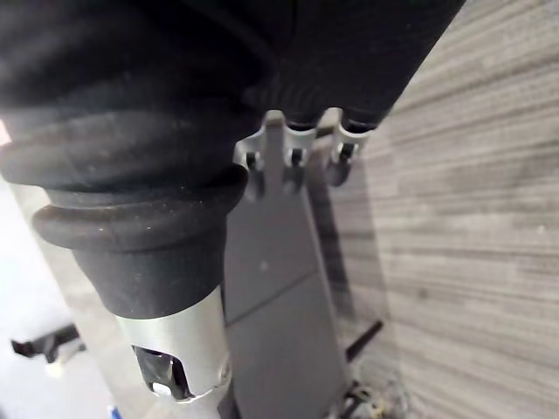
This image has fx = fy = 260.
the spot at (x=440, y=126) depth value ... 23 inches
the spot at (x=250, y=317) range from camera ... 21 inches
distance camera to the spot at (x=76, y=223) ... 2 inches
